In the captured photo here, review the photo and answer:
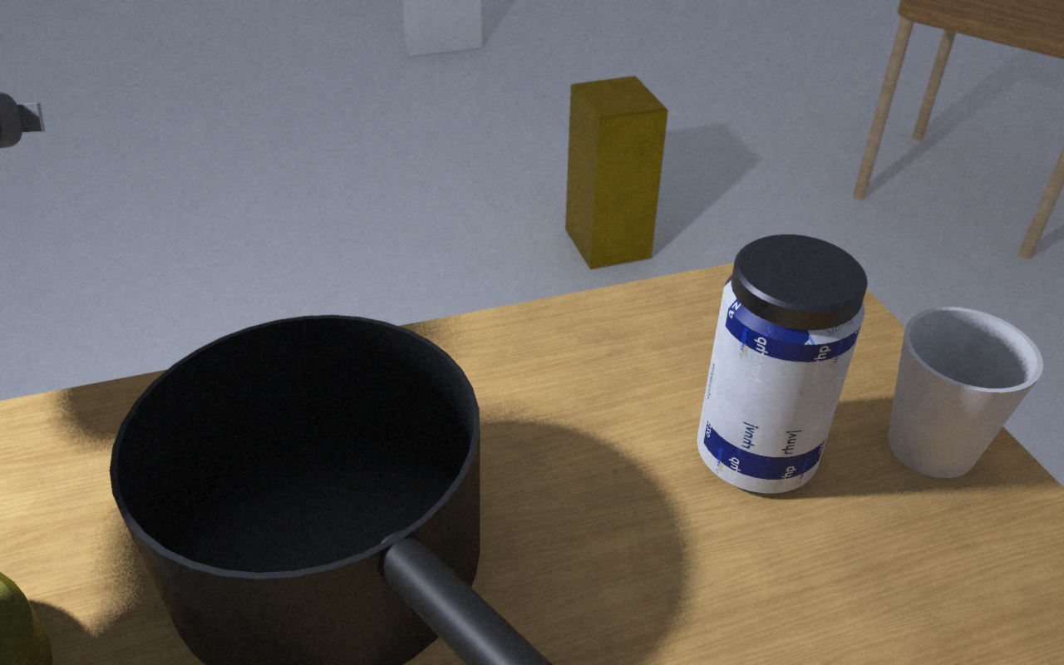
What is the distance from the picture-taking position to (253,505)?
0.514 m

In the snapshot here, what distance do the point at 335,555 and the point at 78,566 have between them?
136mm

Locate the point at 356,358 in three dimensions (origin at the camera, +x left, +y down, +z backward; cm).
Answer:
(9.8, 1.5, -51.4)

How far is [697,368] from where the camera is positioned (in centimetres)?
61.1

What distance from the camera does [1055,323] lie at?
1817mm

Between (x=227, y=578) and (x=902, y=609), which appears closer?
(x=227, y=578)

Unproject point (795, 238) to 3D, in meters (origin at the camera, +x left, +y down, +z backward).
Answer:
(-0.140, -0.049, -0.486)

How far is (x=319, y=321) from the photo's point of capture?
19.63 inches

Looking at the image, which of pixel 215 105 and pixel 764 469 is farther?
pixel 215 105

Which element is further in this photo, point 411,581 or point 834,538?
point 834,538

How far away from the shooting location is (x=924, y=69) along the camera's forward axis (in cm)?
273.9

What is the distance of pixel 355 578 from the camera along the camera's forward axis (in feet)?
1.260

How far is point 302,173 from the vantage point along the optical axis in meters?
2.237

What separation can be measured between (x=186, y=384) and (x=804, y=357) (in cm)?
31.5

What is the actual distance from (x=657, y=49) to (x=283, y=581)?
2.692 m

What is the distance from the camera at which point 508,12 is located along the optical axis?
3054 millimetres

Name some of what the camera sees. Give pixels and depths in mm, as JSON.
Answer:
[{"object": "jar", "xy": [780, 361], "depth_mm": 460}, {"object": "cup", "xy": [948, 409], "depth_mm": 499}]

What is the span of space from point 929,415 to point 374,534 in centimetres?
31.3
